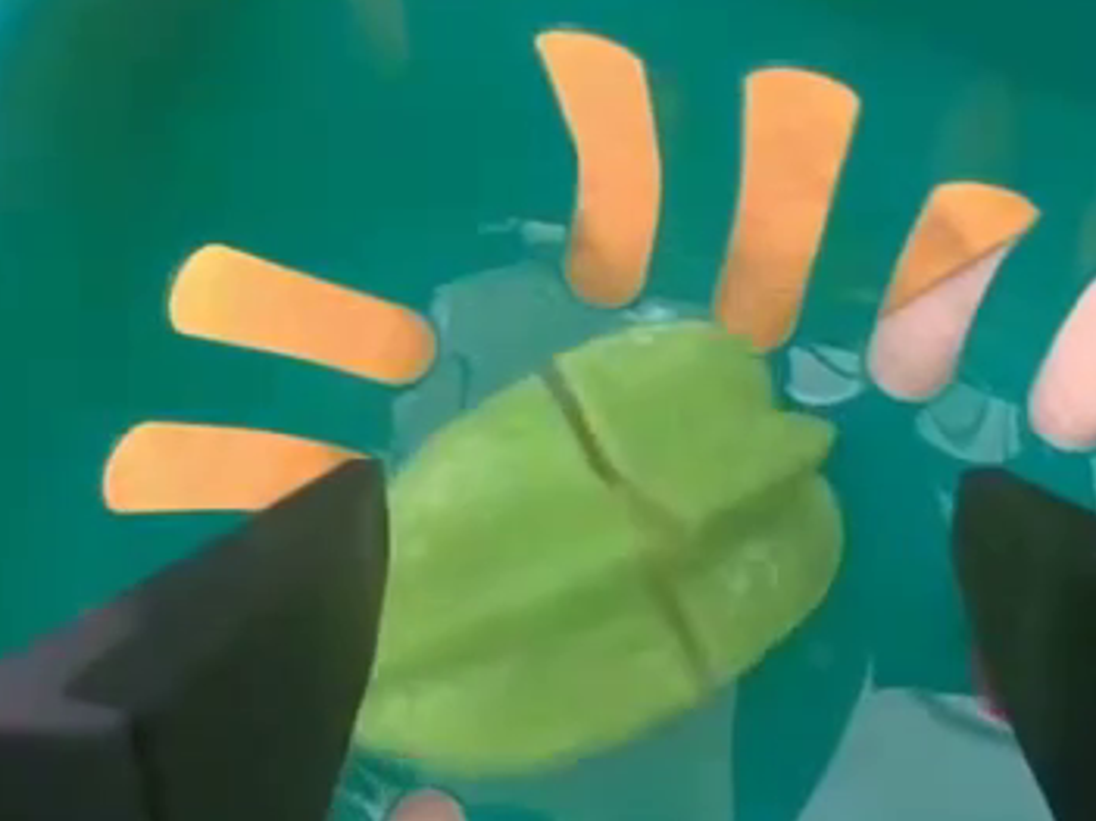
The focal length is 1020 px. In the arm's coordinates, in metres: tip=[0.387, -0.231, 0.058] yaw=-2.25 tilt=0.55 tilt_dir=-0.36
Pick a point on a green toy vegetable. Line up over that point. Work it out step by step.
Green toy vegetable: pixel (610, 547)
Spot straight below the gripper: (698, 541)
Gap right in the image ≈ -0.013 m
Gap up in the image ≈ -0.001 m
Image right, in the arm's axes = (cos(yaw), sin(yaw)) = (cos(-2.25), sin(-2.25)) = (-0.628, -0.778)
Image up, in the arm's axes = (-sin(yaw), cos(yaw)) = (0.778, -0.628)
Move = gap right * image right + gap up * image up = -0.013 * (-0.628, -0.778) + (-0.001) * (0.778, -0.628) = (0.007, 0.011) m
New position = tip + move = (0.387, -0.231) + (0.007, 0.011) = (0.394, -0.220) m
Length of the move = sqrt(0.007^2 + 0.011^2) = 0.013 m
Lined up before moving (within 0.02 m)? 0.013 < 0.02, so yes
